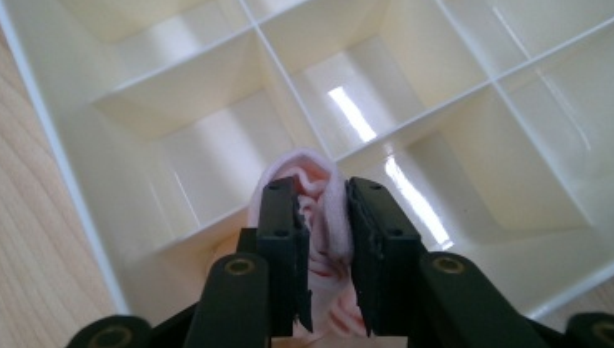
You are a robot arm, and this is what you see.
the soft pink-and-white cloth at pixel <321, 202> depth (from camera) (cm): 9.4
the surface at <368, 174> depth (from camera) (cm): 16.8
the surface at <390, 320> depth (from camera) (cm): 7.6
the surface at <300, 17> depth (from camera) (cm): 14.2
